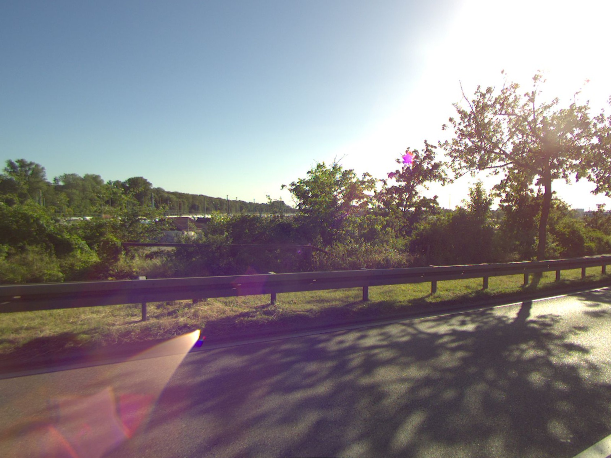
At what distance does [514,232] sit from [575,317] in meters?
19.4

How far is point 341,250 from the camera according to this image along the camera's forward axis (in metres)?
11.4

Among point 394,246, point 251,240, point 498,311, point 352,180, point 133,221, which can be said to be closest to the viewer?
point 498,311

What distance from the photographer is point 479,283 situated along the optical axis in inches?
374

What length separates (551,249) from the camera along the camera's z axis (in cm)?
1943

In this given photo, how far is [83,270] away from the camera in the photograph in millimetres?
8194

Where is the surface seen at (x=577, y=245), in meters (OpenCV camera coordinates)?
(16.76, 1.00, 22.40)

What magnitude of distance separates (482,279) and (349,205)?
263 inches

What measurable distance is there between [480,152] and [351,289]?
8460 mm

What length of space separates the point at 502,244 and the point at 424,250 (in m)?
8.63

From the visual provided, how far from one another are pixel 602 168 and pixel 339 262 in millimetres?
17036

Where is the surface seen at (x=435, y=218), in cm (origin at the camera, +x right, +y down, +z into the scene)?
(548, -42, 1555)

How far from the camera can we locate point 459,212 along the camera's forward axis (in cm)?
1556

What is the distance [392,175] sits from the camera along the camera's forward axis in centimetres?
2379

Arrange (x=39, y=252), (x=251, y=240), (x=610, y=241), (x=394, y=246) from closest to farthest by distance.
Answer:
(x=39, y=252), (x=251, y=240), (x=394, y=246), (x=610, y=241)

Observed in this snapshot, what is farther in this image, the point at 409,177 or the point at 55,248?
the point at 409,177

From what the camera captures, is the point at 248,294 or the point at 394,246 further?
the point at 394,246

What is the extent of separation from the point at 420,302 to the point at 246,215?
20.4 ft

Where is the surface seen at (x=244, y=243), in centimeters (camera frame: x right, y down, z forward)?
(-162, 37, 1014)

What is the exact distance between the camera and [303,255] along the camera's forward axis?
1129 centimetres

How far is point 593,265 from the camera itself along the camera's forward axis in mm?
14000

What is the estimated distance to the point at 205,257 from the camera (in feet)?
31.2

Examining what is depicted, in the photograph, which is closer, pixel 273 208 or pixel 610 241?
pixel 273 208
